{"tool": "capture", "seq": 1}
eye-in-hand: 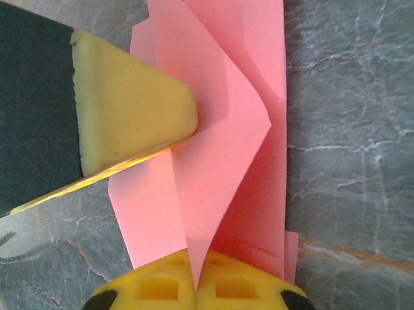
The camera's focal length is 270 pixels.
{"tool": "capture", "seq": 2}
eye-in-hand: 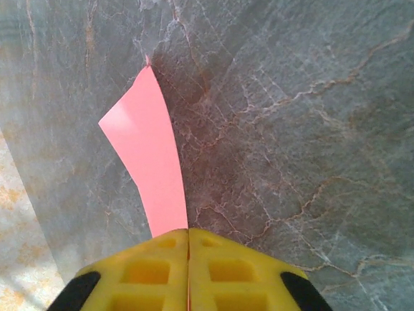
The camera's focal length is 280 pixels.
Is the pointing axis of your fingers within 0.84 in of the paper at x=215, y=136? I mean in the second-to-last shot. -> no
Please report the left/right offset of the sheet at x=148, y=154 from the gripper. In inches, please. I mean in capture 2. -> left: 1.0 in
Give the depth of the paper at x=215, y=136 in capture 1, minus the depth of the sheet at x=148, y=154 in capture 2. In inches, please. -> -2.8 in
